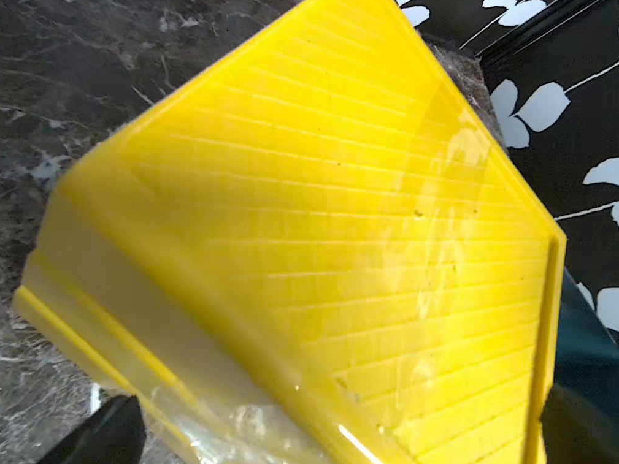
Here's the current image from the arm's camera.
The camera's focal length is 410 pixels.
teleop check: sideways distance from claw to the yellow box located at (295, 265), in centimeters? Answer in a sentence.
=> The arm's lateral step to align the jaws with the yellow box located at (295, 265) is 1.3 centimeters to the left.
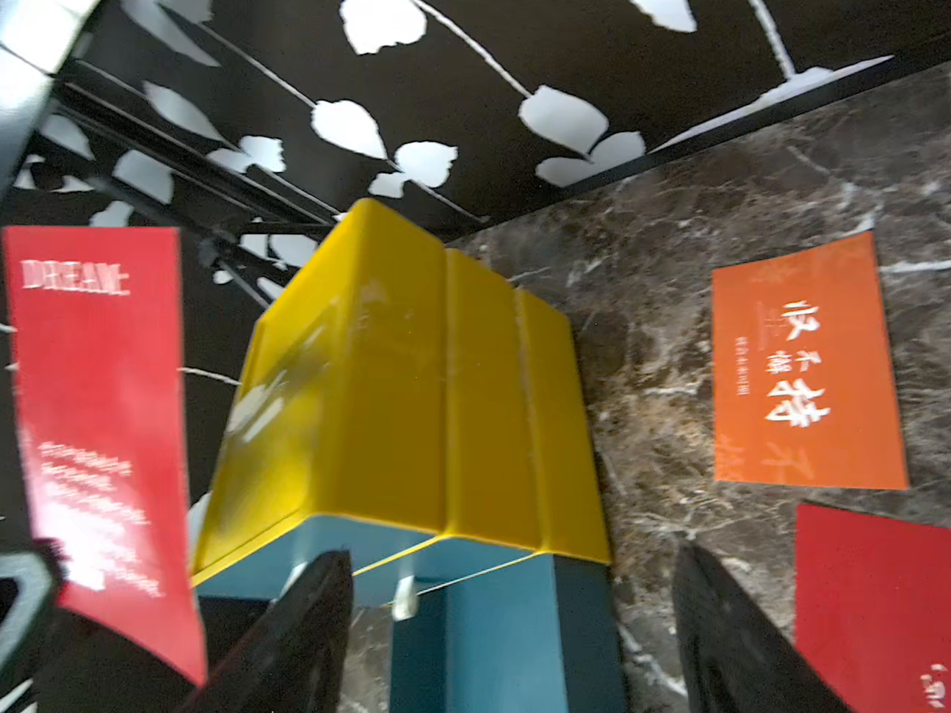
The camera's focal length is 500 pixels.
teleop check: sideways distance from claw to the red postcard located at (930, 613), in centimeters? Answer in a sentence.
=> The arm's lateral step to align the jaws with the red postcard located at (930, 613) is 19.5 centimeters to the right.
